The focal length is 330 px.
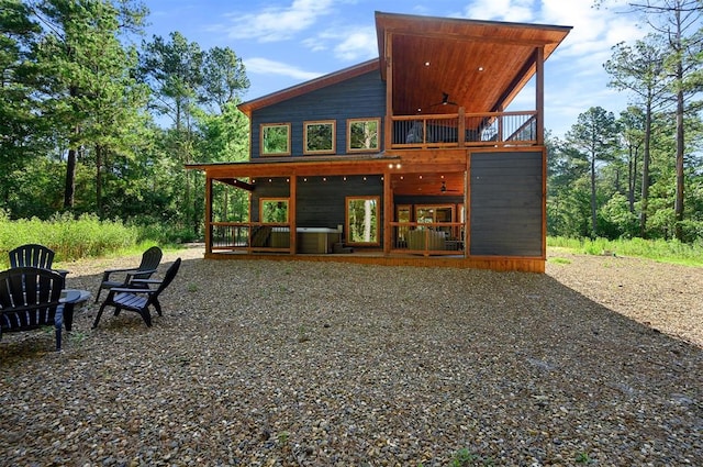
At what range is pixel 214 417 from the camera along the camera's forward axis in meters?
2.29

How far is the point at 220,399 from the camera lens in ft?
8.26

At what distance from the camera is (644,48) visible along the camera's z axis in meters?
19.0

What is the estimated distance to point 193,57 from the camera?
26.5m

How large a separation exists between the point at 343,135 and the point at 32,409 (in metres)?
11.5

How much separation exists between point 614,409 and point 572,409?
32 cm

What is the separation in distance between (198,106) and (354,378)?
29669 mm

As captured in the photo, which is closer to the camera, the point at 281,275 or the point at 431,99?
the point at 281,275

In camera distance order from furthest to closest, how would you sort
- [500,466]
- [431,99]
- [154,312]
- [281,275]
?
[431,99]
[281,275]
[154,312]
[500,466]

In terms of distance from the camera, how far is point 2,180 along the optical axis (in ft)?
58.8

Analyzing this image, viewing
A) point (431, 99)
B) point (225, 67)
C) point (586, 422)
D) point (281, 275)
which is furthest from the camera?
point (225, 67)

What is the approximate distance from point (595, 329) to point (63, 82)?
2178 centimetres

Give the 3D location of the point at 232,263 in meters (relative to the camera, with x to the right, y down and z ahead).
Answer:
(-3.58, 0.89, 9.87)

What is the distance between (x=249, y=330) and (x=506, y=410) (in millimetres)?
2998

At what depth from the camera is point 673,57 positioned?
11.5 m

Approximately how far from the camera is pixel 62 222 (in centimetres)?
1134

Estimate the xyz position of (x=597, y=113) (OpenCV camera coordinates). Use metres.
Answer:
(22.46, -10.95, 30.03)

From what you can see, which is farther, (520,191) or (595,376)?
(520,191)

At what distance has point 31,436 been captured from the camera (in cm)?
206

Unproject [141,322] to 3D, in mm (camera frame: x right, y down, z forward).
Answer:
(-2824, 1194, 4406)

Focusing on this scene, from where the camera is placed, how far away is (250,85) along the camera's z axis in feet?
93.6

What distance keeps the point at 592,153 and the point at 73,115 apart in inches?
1514

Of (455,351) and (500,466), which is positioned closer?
(500,466)
